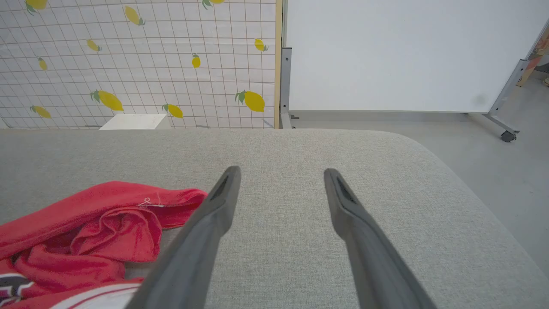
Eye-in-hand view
Prompt: In three-dimensional space, how far apart are the lemon-patterned wall seen at (128, 64) and the spot at (496, 227), in inches?
Response: 41.2

Prompt: Say whether the garment seen at (99, 223) is located less than 4in from the camera that shot this. (Y/N)
Response: N

Prompt: quick q: the spot at (496, 227) farther from cam than the lemon-patterned wall seen at (128, 64)? (Y/N)
Response: N

Prompt: i need the depth for the spot at (40, 172)
[inches]
Response: 11.1

